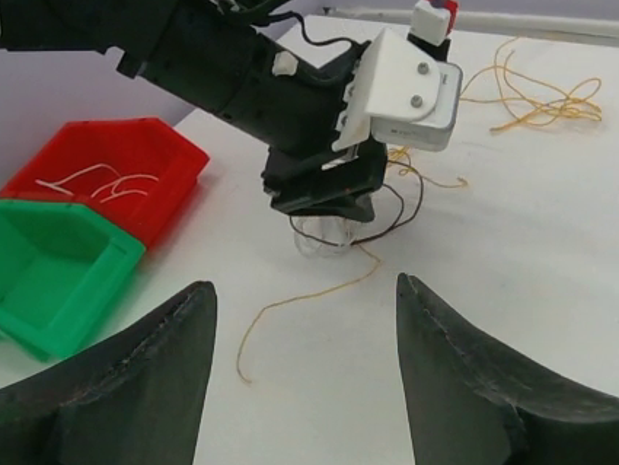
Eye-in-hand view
Question: Tell me which of the spot at (430, 193) and the spot at (442, 6) sits nearer to the lens. Reply in plain English.
Answer: The spot at (442, 6), by the look of it.

Question: Tell me which of the spot at (449, 335) and the spot at (491, 101) sits nearer to the lens. Reply in plain English.
Answer: The spot at (449, 335), by the look of it.

Question: Tell me which of the spot at (54, 401) and the spot at (589, 321) sits nearer to the lens. Reply in plain English.
Answer: The spot at (54, 401), by the look of it.

Question: Looking at this photo, what's the depth of the spot at (37, 324) in cm? A rough figure will do. Reply in plain English.
Answer: It's roughly 55 cm from the lens.

Question: Measure the spot at (54, 401) to the spot at (442, 6), straight line. Answer in cm. A rough figure will do. Reply in plain English.
Answer: I get 27 cm.

Question: Give an estimate of the distance between the spot at (37, 324) and the spot at (449, 335). Answer in cm. A rough figure will do. Reply in plain English.
Answer: Roughly 54 cm in a straight line.

